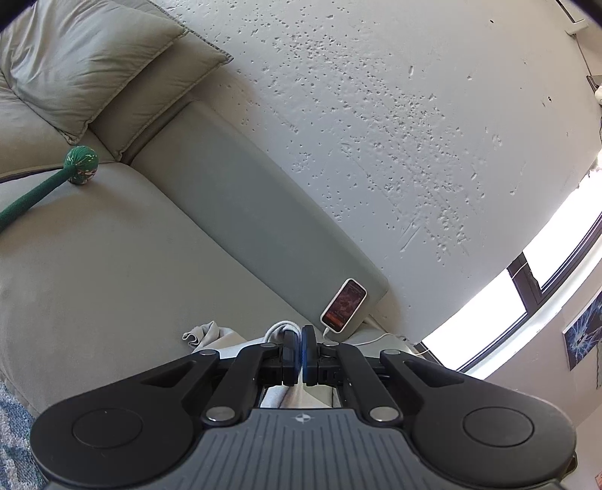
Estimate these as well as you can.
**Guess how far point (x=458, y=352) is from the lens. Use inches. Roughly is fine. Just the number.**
49

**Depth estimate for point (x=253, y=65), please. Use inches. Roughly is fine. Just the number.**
29

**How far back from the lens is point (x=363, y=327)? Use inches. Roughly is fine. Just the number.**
36

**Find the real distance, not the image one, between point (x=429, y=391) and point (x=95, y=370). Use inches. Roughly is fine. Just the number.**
13

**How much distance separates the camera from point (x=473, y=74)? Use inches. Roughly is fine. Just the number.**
27

